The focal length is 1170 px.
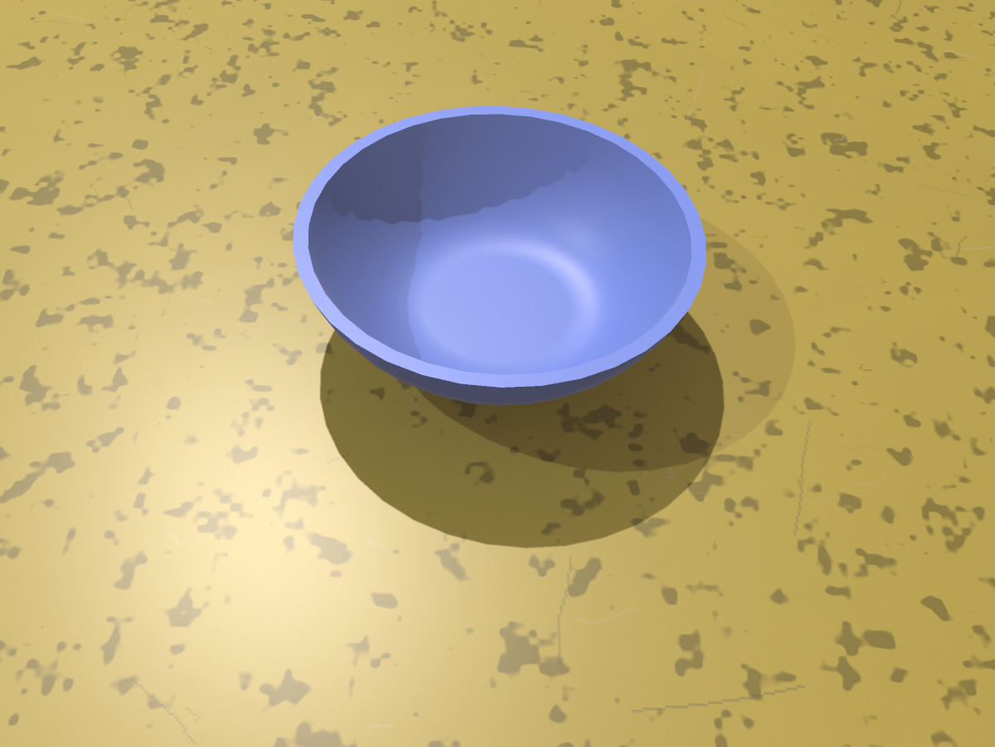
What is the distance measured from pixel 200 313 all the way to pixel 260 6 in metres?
0.121

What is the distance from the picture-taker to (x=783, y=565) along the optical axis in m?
0.218

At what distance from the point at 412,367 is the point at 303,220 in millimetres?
45

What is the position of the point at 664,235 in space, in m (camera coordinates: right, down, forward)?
(0.035, -0.029, 0.248)

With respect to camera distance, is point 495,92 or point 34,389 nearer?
point 34,389

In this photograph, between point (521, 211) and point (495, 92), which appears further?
point (495, 92)

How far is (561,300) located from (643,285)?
0.060 ft

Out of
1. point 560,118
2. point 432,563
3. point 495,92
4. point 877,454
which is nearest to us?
point 432,563

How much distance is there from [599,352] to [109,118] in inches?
5.72

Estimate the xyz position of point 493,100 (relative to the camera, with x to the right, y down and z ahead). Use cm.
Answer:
(-0.1, -7.2, 30.9)

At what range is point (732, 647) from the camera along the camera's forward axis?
20.6 centimetres

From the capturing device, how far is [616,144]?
256mm

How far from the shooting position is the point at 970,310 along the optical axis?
10.39 inches

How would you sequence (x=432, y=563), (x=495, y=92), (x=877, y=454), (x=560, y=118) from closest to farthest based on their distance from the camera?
1. (x=432, y=563)
2. (x=877, y=454)
3. (x=560, y=118)
4. (x=495, y=92)

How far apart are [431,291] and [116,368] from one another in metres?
0.068

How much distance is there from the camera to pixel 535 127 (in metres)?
0.263

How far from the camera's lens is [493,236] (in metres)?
0.267

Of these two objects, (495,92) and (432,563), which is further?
(495,92)

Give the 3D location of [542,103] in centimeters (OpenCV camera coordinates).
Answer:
(1.2, -7.1, 30.9)

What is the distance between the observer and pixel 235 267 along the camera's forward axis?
264 mm

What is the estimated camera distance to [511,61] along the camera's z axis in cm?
32.1

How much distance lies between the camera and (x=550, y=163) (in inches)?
10.43

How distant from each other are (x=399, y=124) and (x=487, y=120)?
20mm
